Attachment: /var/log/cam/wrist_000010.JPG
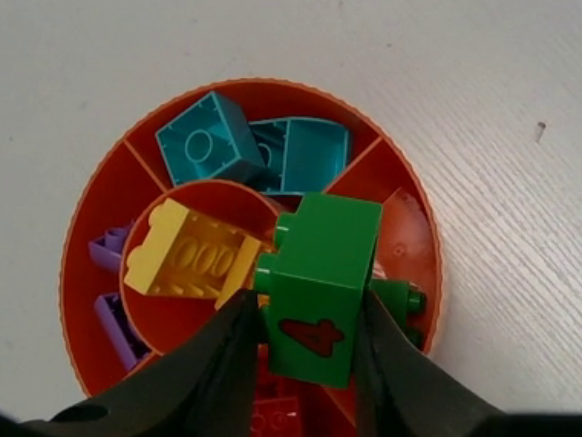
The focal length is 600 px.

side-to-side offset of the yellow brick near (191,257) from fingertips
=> 1.6 in left, roughly.
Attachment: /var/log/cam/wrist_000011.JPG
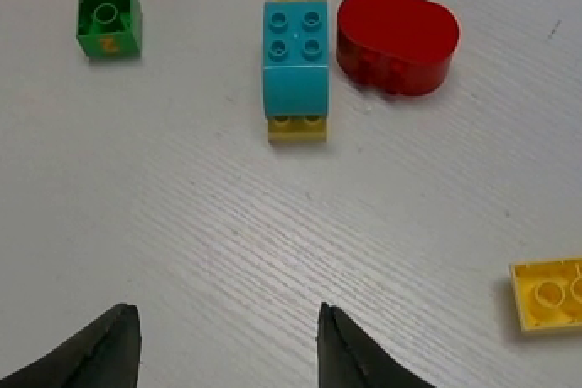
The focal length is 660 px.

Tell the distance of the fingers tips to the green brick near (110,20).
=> Estimated at 10.5 in.
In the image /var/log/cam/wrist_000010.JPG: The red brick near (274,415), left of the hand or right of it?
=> Left!
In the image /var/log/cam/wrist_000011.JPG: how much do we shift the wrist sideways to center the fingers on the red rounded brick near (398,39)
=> Should be 3.1 in right.
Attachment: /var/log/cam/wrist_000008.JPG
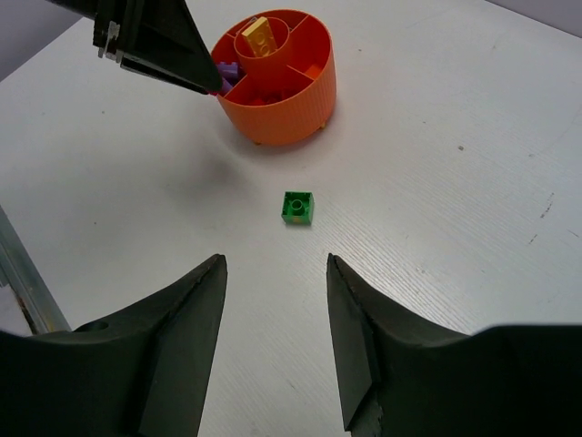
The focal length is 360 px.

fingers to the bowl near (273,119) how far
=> Estimated at 11.1 in.
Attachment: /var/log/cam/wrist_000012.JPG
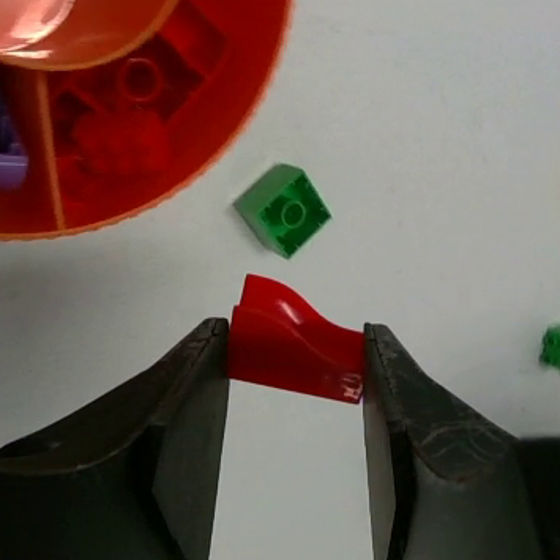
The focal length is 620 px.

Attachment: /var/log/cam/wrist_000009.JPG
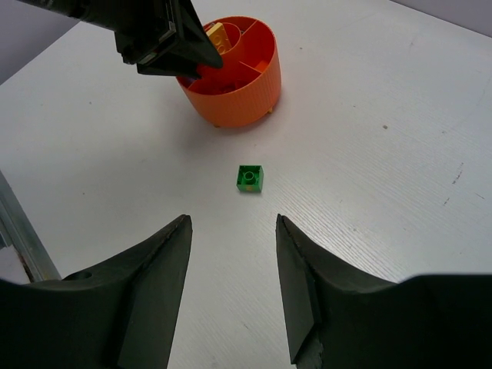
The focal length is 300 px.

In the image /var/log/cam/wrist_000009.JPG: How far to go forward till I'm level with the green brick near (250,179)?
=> Looks like 7.5 in.
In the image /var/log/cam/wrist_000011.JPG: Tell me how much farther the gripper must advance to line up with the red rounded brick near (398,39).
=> The red rounded brick near (398,39): 8.4 in.
